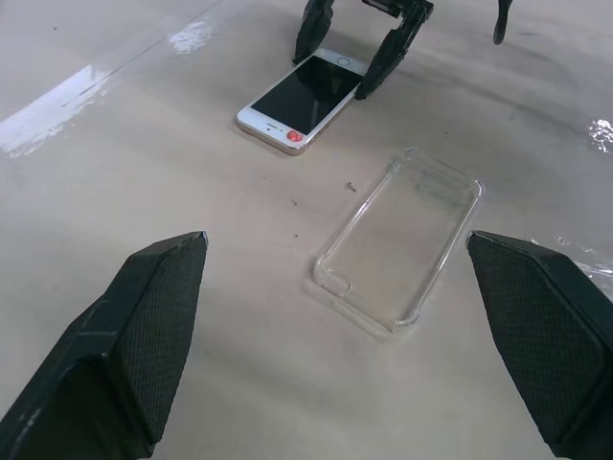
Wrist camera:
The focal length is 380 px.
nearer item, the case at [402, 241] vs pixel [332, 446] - pixel [332, 446]
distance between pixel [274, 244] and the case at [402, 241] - 7.5 cm
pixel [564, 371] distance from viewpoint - 6.4 cm
